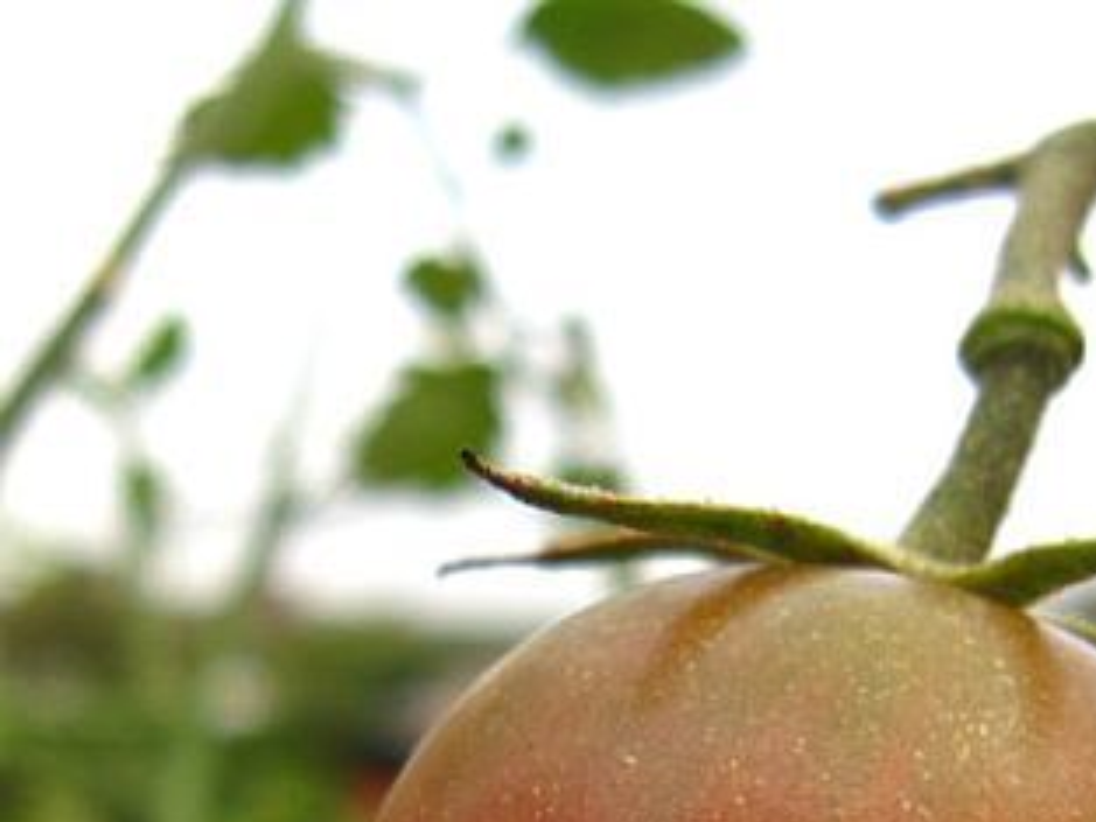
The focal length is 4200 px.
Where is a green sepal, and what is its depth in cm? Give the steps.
Location: (698, 522)
Opposite edges: (463, 459), (943, 568)
Apparent size = √((943 - 463)² + (568 - 459)²) = 492 px
Physical size ≈ 1.9 cm
Distance from the camera = focal length · physical size / apparent size = 4200 · 1.9 / 492 = 16.2 cm
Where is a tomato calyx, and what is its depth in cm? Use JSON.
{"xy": [905, 561], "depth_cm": 15.9}
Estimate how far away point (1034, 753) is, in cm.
14.9
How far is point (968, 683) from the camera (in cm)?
15.1
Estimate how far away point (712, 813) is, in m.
0.147
